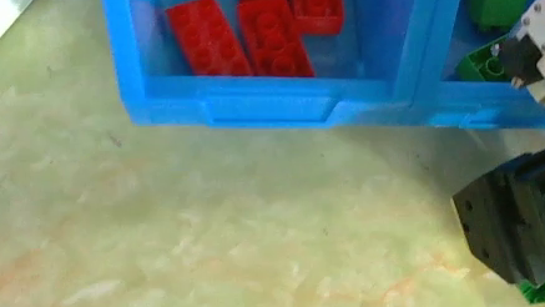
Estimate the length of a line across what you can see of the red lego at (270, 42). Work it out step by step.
Actual size ≈ 3.2 cm
Endpoints: (249, 50), (297, 32)
Apparent size = √((297 - 249)² + (50 - 32)²) = 51 px
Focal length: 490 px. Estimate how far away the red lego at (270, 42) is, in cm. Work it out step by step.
Depth = focal length × actual size / apparent size = 490 × 3.2 / 51 = 30.7 cm
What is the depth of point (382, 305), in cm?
28.7
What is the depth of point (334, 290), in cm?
28.5
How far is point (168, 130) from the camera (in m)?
0.300
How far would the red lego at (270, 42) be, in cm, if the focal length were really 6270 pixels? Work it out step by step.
Depth = focal length × actual size / apparent size = 6270 × 3.2 / 51 = 393.4 cm
